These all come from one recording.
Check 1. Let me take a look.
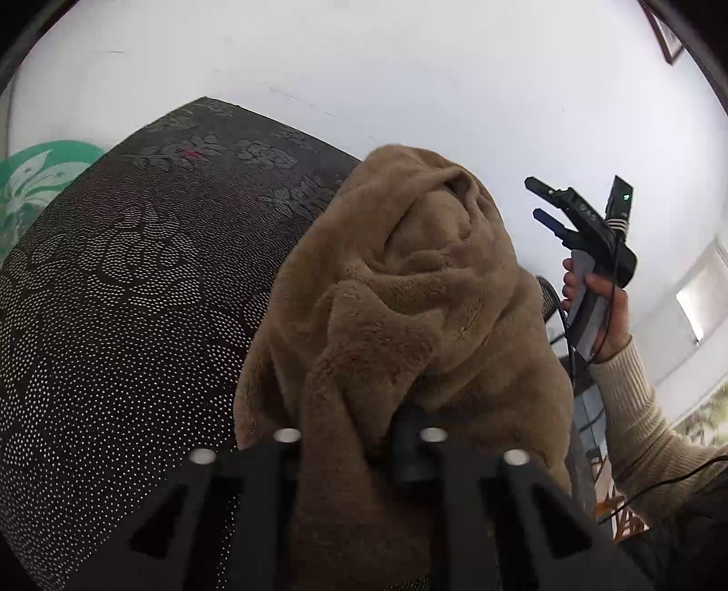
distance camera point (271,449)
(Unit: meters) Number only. 0.069
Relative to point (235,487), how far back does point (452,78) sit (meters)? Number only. 0.358
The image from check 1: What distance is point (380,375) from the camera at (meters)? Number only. 0.079
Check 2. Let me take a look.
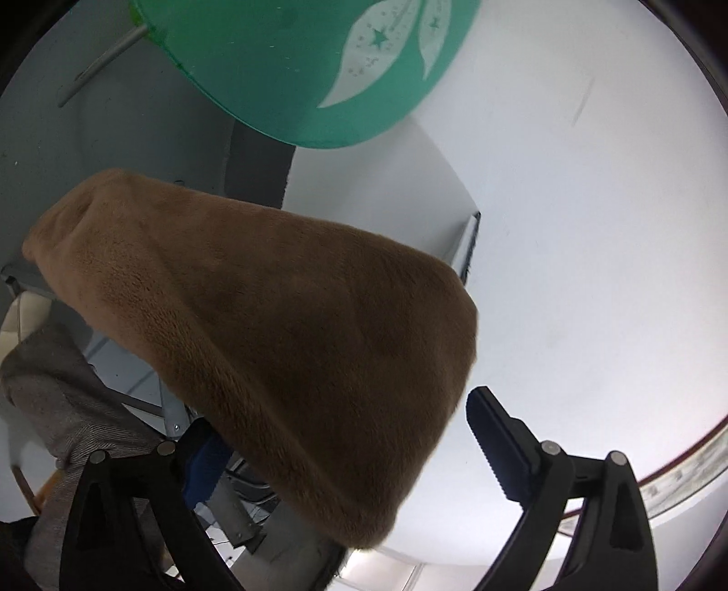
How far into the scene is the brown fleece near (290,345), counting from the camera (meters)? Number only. 0.090
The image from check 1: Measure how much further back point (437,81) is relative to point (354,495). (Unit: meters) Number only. 0.364
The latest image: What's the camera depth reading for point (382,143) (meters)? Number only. 0.393
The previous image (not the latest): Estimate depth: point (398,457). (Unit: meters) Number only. 0.068
